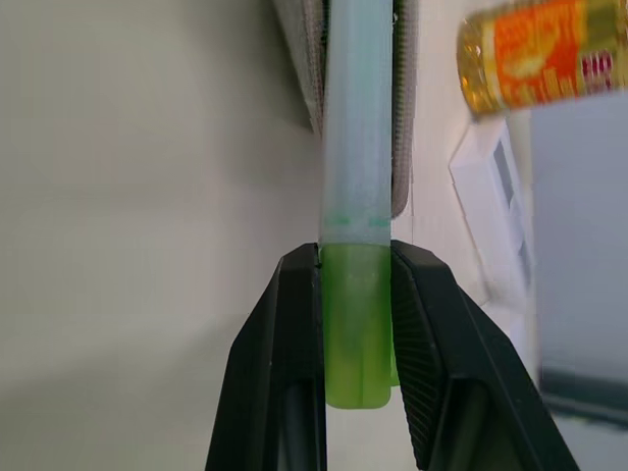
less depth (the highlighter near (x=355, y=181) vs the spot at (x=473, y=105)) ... The highlighter near (x=355, y=181).
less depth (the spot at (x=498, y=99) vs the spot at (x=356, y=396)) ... The spot at (x=356, y=396).
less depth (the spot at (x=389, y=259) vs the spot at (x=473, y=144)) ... The spot at (x=389, y=259).
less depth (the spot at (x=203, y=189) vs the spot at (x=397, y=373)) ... The spot at (x=397, y=373).
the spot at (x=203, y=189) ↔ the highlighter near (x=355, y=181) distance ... 6.7 cm.
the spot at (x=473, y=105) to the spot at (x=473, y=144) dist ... 4.7 cm.
